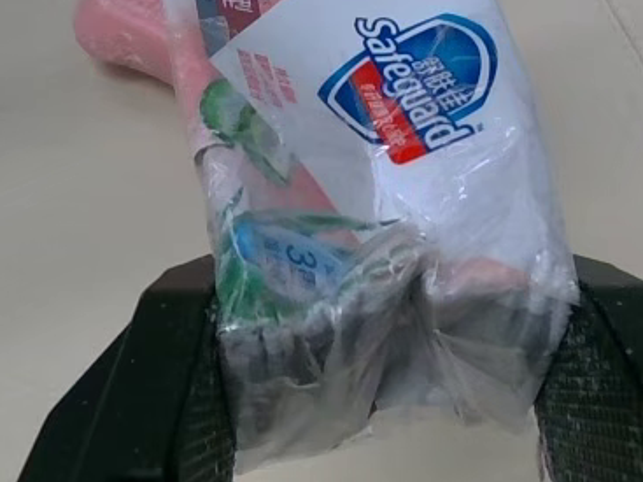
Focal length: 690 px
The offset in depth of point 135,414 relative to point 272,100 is -1.3 in.
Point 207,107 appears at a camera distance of 3.7 in.
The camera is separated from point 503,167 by 3.4 in.
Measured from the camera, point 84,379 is 2.7 in away.
